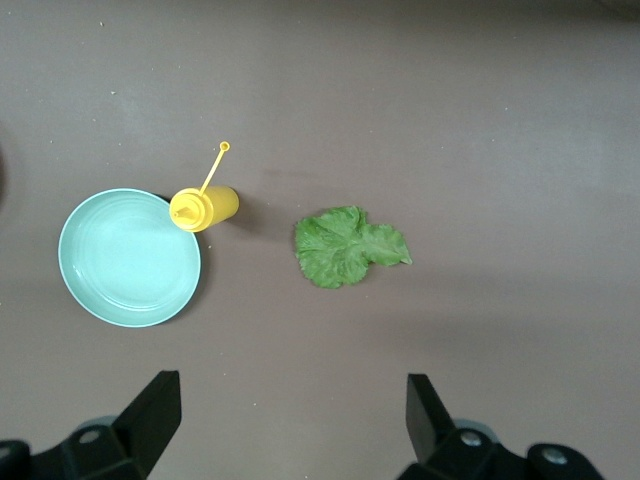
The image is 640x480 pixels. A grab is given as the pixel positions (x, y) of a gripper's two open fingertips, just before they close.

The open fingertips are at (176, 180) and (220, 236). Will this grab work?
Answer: Yes

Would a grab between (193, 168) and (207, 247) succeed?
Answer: Yes

